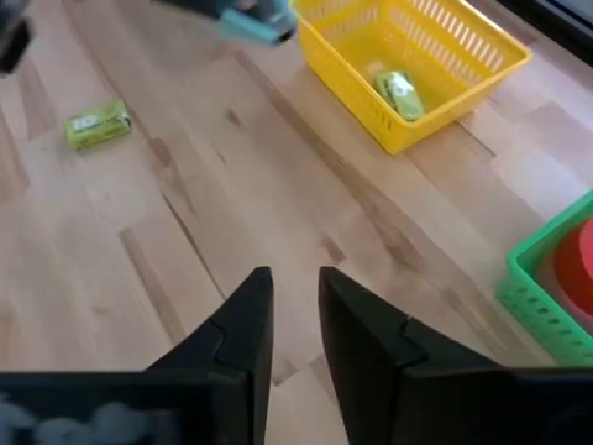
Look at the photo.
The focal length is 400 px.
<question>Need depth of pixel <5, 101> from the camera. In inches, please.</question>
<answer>14 in</answer>
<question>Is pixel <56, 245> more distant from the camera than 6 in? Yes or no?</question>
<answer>yes</answer>
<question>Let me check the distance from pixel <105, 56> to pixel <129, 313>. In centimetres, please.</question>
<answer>26 cm</answer>
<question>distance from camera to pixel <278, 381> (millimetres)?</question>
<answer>249 mm</answer>
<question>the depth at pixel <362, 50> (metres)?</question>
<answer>0.37 m</answer>
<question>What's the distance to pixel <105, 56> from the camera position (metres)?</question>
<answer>0.38 m</answer>
